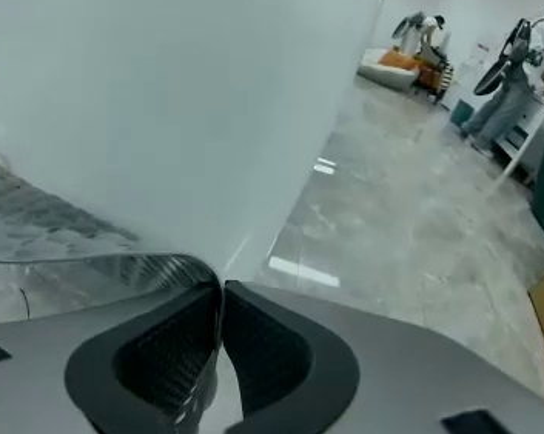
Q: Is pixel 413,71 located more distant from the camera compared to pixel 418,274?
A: yep
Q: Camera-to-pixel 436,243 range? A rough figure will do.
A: 0.8 meters
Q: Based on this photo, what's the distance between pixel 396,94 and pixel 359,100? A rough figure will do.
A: 1.1 meters
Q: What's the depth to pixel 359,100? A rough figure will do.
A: 1.8 meters
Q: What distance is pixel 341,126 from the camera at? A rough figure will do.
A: 1.3 meters
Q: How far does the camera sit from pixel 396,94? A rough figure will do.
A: 2.4 meters
